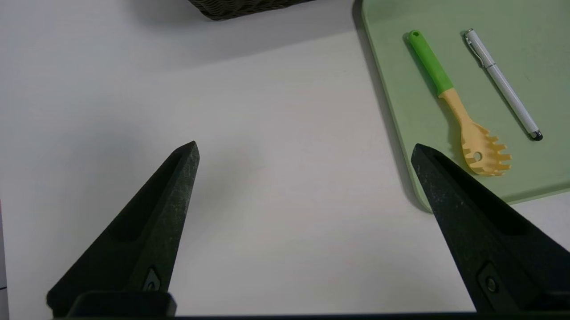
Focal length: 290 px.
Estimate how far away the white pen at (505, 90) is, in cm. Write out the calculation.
Physical span ~ 13.8 cm
Endpoints: (466, 31), (538, 140)
Span in pixels = sqrt((538 - 466)**2 + (140 - 31)**2) = 131 px
Distance = focal length * physical span / span in pixels = 290 * 13.8 / 131 = 30.5 cm
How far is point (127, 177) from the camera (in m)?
0.306
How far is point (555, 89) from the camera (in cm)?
30.5
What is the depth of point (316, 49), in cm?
32.3
